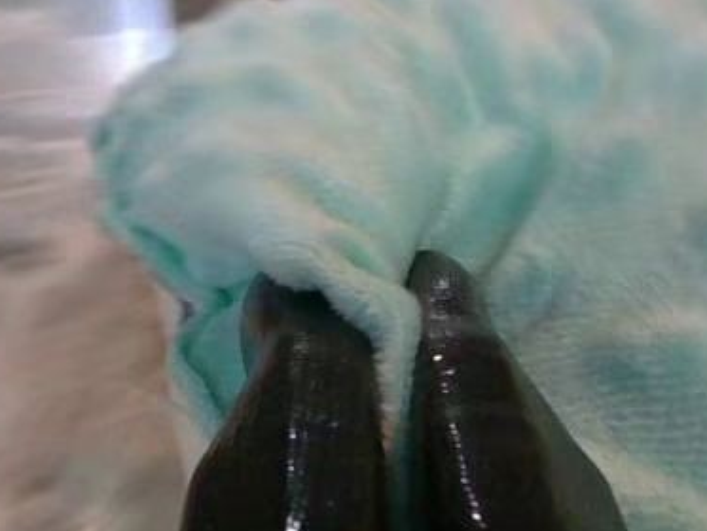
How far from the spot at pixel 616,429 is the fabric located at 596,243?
about 27 mm
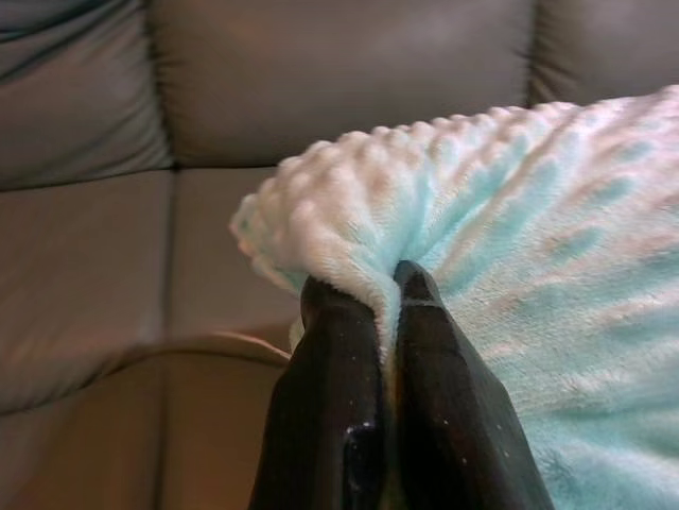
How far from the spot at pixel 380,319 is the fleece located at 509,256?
about 51 mm
